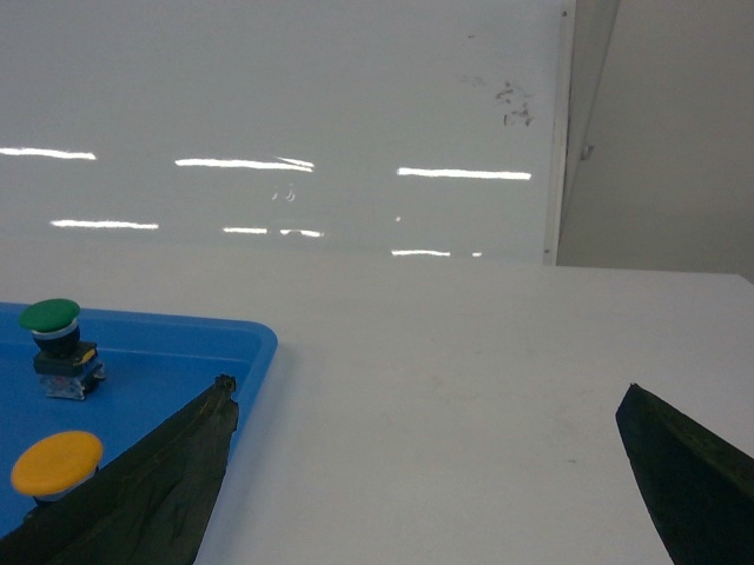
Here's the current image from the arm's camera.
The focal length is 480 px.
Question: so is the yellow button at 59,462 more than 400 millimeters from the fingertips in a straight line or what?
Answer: no

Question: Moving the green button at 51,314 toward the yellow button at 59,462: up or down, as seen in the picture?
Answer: down

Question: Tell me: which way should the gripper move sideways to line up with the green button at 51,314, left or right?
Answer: left

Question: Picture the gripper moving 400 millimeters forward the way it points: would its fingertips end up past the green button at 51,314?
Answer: yes

